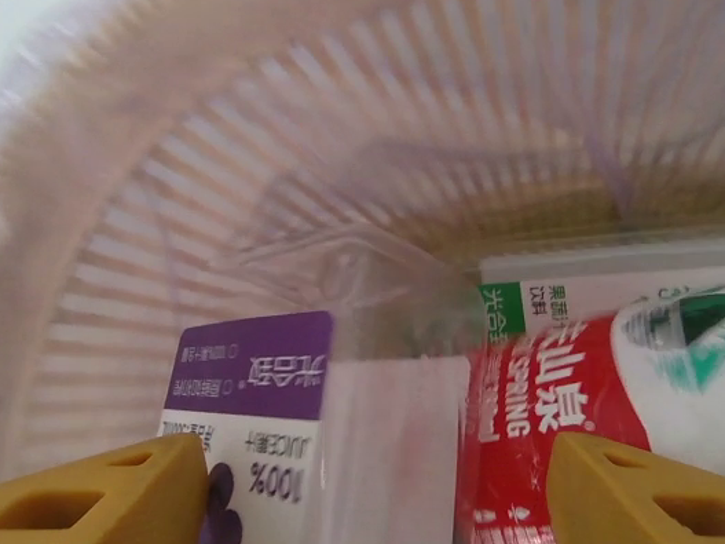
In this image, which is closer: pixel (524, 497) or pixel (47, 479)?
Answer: pixel (47, 479)
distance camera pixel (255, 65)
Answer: 9.3 cm
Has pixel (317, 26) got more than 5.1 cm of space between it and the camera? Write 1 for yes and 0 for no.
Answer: 1
